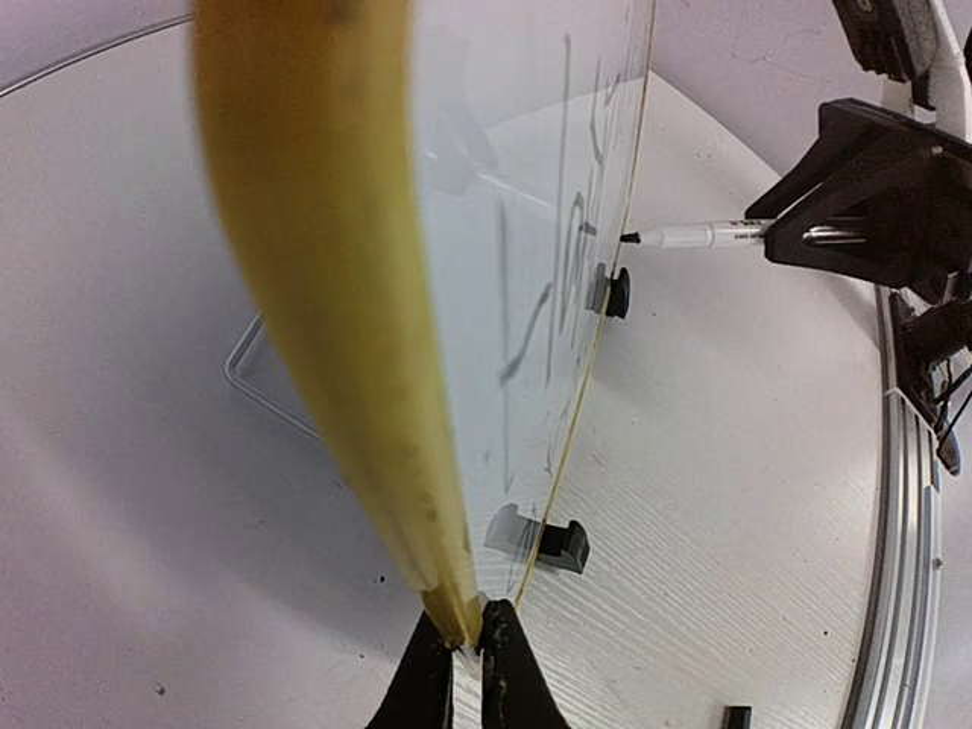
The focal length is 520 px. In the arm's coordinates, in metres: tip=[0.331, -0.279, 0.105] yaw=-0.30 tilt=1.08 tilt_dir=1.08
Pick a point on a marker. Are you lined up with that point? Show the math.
Marker: pixel (717, 234)
Spot straight below the gripper: (382, 638)
Error right in the picture ≈ 0.086 m
Error up in the picture ≈ 0.122 m
Picture right, in the arm's axes = (cos(yaw), sin(yaw)) = (cos(-0.30), sin(-0.30)) = (0.955, -0.296)
Picture up, in the arm's axes = (-sin(yaw), cos(yaw)) = (0.296, 0.955)
Move = error right × picture right + error up × picture up = 0.086 × (0.955, -0.296) + 0.122 × (0.296, 0.955) = (0.118, 0.091) m
Target = tip + move = (0.331, -0.279) + (0.118, 0.091) = (0.449, -0.188) m
Length of the move = √(0.118² + 0.091²) = 0.149 m
Lined up (within 0.02 m)? 0.149 ≥ 0.02, so no
